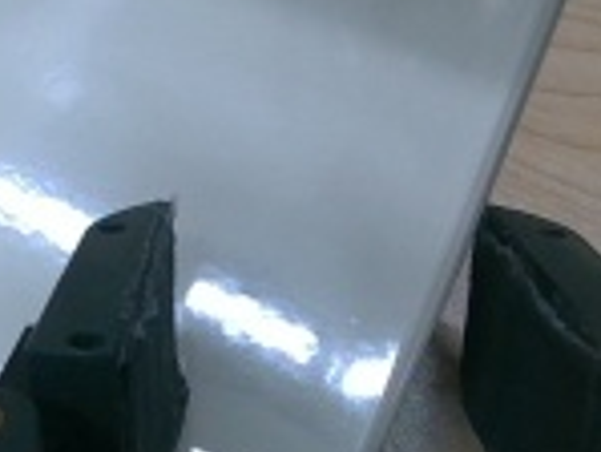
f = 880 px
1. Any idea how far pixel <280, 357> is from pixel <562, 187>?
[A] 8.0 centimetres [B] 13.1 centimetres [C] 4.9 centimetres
C
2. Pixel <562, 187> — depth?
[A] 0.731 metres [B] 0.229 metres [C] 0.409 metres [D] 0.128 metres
D
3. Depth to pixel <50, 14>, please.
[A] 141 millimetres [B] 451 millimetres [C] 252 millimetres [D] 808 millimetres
A
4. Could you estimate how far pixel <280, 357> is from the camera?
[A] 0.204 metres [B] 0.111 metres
B
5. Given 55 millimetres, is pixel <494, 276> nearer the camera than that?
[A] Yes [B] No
B
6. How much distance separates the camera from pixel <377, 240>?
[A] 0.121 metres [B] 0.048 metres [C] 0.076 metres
A
